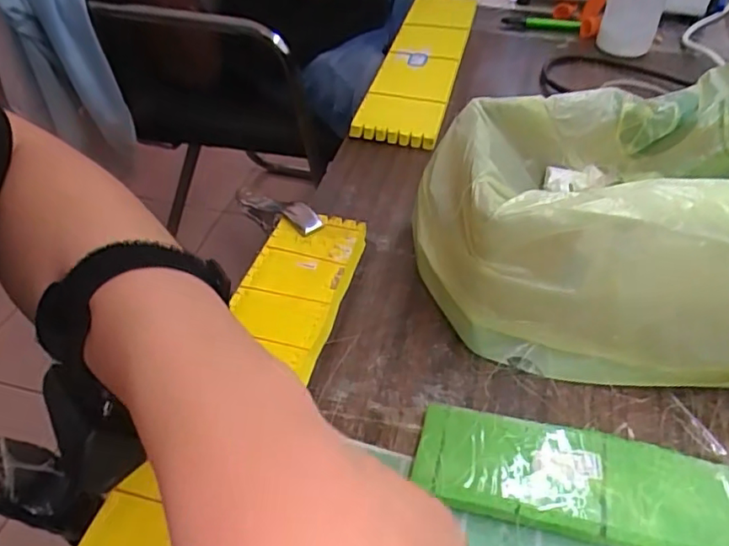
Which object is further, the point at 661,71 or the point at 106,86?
the point at 106,86

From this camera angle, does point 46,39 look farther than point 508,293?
Yes

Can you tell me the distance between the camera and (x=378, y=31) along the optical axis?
99.9 centimetres

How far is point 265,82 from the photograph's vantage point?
36.89 inches

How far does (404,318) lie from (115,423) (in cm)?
20.1

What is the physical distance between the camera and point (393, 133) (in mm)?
541

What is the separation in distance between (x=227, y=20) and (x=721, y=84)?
655mm

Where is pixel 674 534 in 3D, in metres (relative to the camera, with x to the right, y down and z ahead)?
(0.154, 0.130, 0.281)

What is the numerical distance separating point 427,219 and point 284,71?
0.58 meters

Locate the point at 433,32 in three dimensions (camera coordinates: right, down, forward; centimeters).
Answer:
(8.5, -29.6, 71.0)

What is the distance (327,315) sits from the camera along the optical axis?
0.37m

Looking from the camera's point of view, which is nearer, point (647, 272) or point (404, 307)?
point (647, 272)

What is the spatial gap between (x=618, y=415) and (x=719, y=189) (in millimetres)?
141

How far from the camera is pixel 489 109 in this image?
0.39 meters

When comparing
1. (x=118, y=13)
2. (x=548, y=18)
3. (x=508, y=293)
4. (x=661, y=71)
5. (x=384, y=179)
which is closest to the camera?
(x=508, y=293)

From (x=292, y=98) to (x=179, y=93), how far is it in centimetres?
19.6

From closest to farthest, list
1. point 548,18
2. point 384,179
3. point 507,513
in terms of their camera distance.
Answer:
point 507,513 → point 384,179 → point 548,18

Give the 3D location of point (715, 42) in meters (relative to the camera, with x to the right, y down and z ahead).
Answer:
(0.450, -0.295, 0.734)

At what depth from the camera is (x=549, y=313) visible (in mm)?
339

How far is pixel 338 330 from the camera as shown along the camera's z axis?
0.39 meters

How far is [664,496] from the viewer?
293 millimetres

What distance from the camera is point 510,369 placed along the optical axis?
365mm

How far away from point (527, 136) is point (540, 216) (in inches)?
4.83
